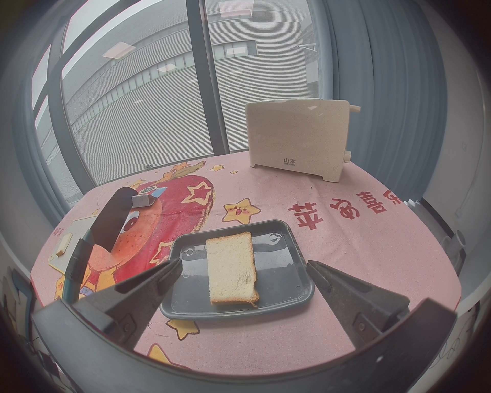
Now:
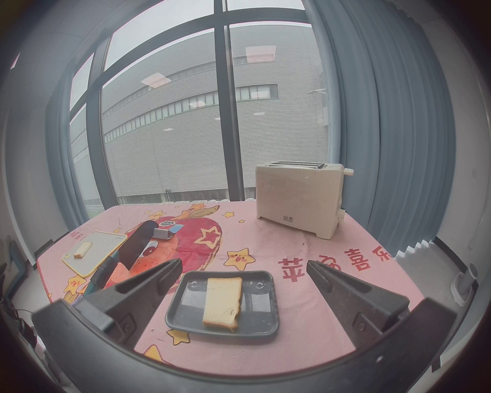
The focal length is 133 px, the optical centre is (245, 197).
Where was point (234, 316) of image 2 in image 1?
[252, 284]
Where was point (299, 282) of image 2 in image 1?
[319, 229]
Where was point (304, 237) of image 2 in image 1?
[310, 180]
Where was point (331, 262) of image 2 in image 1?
[346, 205]
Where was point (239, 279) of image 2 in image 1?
[247, 234]
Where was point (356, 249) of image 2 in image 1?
[367, 192]
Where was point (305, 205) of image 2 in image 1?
[310, 143]
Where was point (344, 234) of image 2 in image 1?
[351, 178]
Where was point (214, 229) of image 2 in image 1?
[203, 184]
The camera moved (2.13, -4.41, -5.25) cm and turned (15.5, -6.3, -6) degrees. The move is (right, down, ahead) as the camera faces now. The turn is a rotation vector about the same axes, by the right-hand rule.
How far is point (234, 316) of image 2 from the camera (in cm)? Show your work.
Same point in image 1: (252, 284)
Lens distortion: too large to triangulate
Depth ~ 13.7 cm
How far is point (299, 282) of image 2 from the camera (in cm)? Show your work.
Same point in image 1: (319, 229)
Lens distortion: too large to triangulate
Depth ~ 18.7 cm
